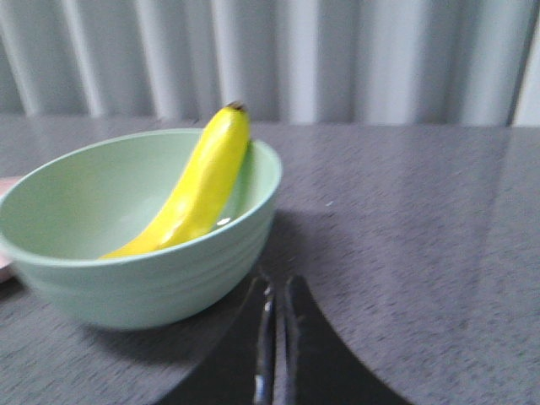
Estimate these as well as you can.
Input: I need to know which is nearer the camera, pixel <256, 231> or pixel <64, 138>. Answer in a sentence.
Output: It's pixel <256, 231>.
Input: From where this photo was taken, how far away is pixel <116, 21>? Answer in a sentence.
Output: It's 0.694m away.
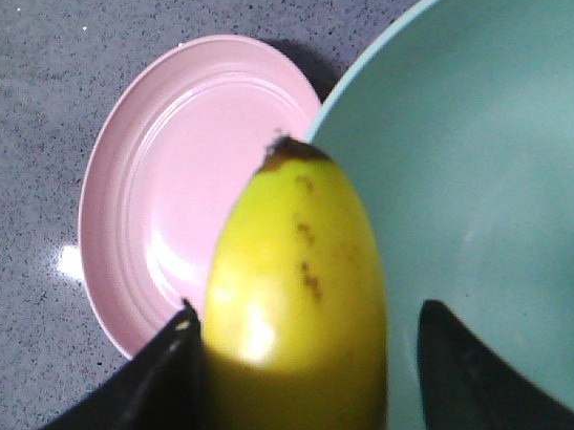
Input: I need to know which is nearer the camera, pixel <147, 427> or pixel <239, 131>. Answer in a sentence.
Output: It's pixel <147, 427>.
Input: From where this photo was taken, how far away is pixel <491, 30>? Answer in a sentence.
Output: It's 0.165m away.
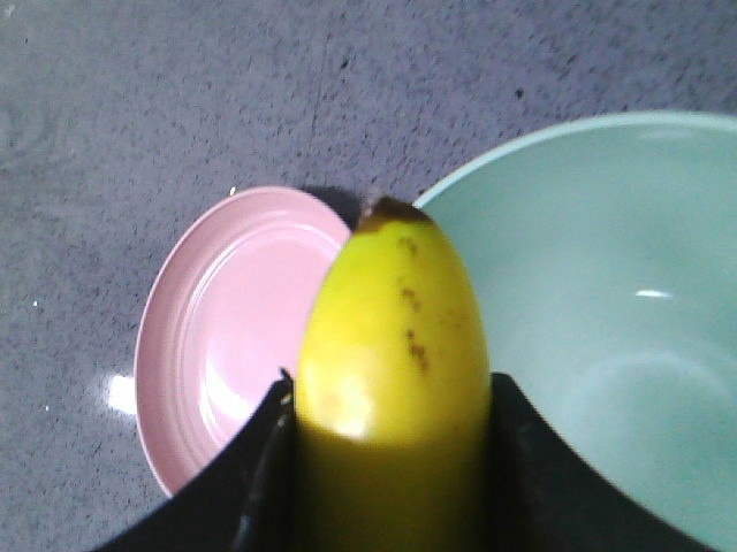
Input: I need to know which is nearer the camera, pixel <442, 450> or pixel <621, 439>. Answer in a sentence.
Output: It's pixel <442, 450>.
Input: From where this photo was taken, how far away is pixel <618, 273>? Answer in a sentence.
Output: It's 0.230m away.
